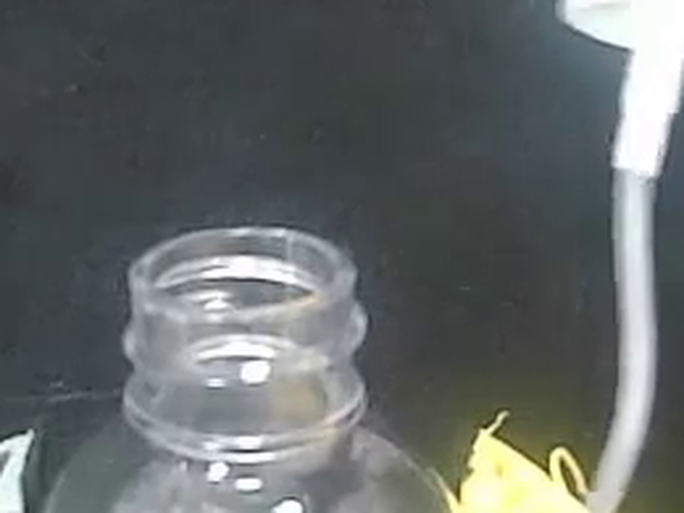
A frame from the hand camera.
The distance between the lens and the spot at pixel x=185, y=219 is 15.7 cm.
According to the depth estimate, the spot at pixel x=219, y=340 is 11.0 cm from the camera.
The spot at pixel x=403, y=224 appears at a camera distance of 15.9 cm.
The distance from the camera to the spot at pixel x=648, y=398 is 16.1 cm.
